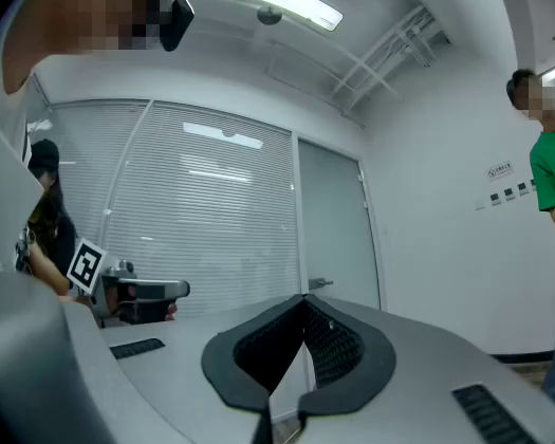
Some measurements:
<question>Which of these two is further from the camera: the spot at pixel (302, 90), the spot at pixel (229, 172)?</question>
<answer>the spot at pixel (302, 90)</answer>
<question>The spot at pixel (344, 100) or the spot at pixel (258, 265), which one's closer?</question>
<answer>the spot at pixel (258, 265)</answer>
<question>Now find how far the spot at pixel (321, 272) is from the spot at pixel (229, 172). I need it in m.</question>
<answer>1.03 m</answer>
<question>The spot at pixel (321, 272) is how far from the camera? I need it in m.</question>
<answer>1.23 m</answer>
